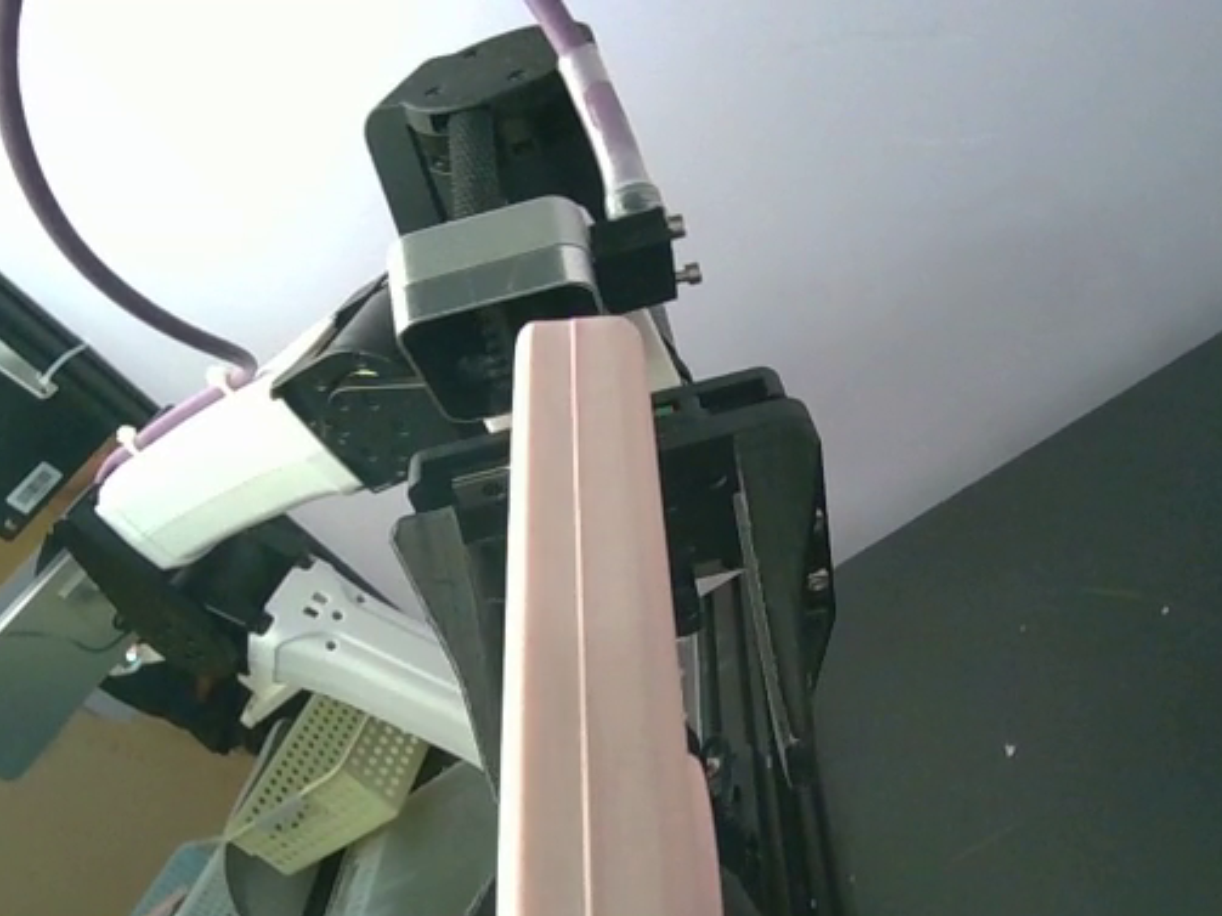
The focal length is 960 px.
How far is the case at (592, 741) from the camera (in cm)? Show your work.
Real span: about 1.5 cm
Edges: (501, 741), (686, 741)
Span in pixels = 686 - 501 = 185 px
Distance from the camera = focal length * real span / span in pixels = 960 * 1.5 / 185 = 7.8 cm
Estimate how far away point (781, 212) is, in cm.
64.9
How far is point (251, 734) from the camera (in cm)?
171.5
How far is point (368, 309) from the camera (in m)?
0.351
